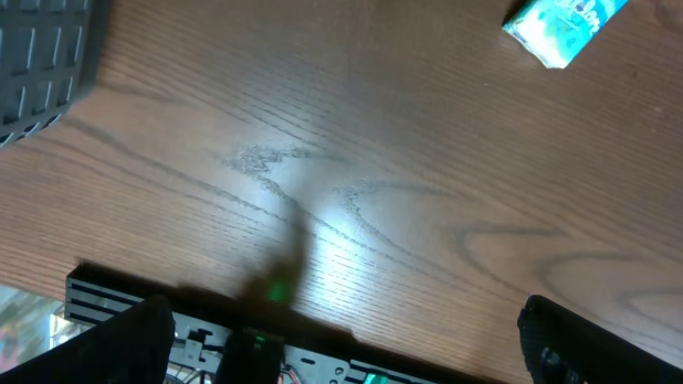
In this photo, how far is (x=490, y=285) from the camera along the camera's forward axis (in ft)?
1.204

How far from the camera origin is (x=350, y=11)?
27.5 centimetres

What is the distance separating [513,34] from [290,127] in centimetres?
19.1

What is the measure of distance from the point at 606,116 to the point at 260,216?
317mm

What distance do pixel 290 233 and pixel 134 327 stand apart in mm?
272

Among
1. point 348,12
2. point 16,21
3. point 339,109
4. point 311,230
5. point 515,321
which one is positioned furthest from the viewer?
point 515,321

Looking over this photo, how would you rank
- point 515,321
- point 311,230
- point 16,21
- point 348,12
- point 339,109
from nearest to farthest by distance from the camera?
1. point 16,21
2. point 348,12
3. point 339,109
4. point 311,230
5. point 515,321

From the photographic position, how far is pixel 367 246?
14.00 inches

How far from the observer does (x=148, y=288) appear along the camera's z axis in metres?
0.389

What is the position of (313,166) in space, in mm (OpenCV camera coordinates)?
(-26, -23, 325)

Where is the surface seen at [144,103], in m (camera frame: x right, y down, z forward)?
(-0.172, -0.077, 0.310)

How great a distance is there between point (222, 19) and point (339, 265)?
245mm

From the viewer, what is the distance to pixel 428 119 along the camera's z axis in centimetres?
30.5

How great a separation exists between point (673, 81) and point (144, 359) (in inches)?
15.47

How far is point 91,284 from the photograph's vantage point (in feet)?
1.206

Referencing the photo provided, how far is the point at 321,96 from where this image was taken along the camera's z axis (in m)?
0.301

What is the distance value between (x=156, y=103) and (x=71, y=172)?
117 millimetres

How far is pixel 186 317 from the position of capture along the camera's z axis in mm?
368

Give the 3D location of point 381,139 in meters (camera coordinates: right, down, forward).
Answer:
(0.035, -0.046, 0.313)

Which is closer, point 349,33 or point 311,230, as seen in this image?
point 349,33

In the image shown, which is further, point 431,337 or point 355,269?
point 431,337

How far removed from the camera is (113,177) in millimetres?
339

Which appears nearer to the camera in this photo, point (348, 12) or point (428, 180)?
point (348, 12)
